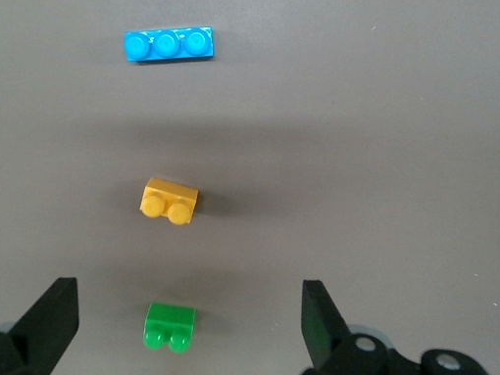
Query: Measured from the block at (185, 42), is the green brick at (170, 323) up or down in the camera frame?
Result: down
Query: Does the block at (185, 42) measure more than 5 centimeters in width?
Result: no
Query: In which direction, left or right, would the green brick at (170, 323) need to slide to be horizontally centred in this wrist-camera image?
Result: right
